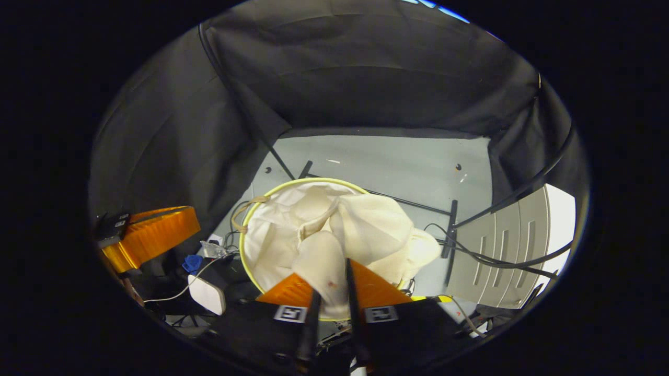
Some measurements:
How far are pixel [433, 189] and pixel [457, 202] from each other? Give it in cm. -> I'd say 17.4 centimetres.
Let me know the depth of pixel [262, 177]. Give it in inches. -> Approximately 46.5 inches.
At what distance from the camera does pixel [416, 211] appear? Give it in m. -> 0.839 metres from the camera.
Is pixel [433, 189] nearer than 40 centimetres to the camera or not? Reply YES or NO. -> NO
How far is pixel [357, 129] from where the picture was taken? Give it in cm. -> Its depth is about 108.0 centimetres.
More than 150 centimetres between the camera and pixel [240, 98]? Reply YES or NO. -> NO
